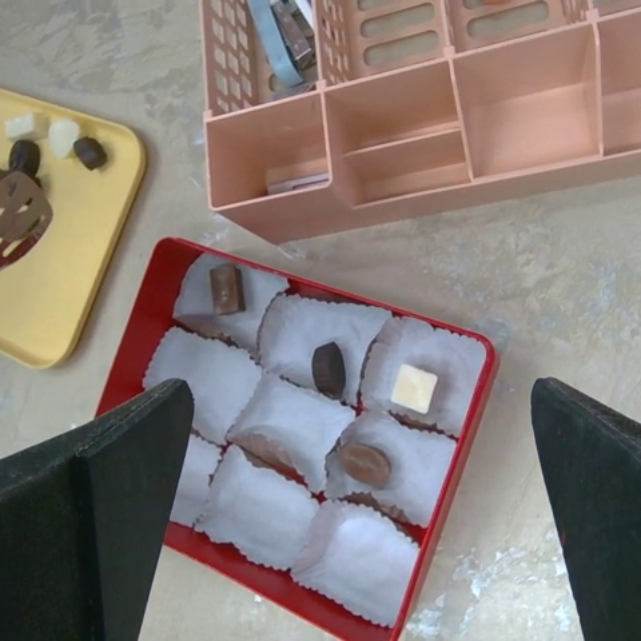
To keep away from the peach desk organizer at (482, 103), should the gripper head left or head right? Format: JSON
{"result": "left"}
If the robot picked up the red box at (176, 253), which horizontal direction would it need to carry it to reach the peach desk organizer at (482, 103)? Format: JSON
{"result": "right"}
In the image, does the peach desk organizer at (482, 103) appear up or down from the red box at (176, 253)? Format: JSON
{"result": "up"}
